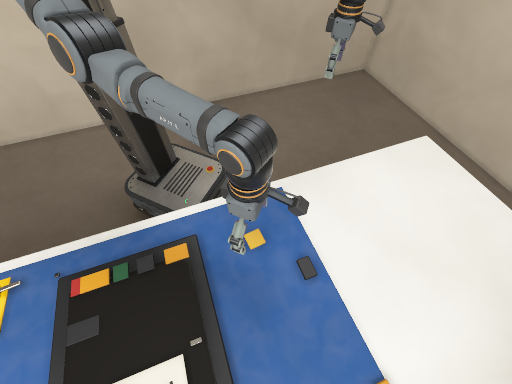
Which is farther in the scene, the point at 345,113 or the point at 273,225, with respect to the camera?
the point at 345,113

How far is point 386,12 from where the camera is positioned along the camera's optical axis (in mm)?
1997

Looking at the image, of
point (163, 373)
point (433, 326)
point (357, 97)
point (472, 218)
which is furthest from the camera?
point (357, 97)

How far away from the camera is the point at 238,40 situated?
1.761 meters

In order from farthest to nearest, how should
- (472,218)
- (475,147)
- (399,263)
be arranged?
(475,147) > (472,218) > (399,263)

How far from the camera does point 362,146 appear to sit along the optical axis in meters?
1.772

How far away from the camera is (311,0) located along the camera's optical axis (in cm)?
172.4

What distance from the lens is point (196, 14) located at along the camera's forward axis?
5.065ft

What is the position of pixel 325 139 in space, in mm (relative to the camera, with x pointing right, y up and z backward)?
(535, 404, -1812)

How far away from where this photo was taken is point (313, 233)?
56.4 cm

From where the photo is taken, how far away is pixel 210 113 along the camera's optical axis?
297 mm

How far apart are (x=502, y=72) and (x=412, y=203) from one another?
5.026 feet

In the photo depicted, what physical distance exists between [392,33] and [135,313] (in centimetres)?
261.4

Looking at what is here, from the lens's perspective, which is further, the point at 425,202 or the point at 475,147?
the point at 475,147

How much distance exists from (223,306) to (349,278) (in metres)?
0.271

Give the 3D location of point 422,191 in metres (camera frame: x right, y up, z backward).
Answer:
(0.450, 0.001, -0.636)

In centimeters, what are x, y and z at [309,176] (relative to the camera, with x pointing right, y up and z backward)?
(15.1, 4.4, -66.2)

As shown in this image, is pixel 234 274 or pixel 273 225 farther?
pixel 273 225

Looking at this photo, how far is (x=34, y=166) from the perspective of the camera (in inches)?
64.51

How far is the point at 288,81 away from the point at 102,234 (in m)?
2.102

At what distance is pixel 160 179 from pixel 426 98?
209.5 centimetres

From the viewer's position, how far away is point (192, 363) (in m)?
0.404

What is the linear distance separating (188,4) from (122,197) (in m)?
1.292
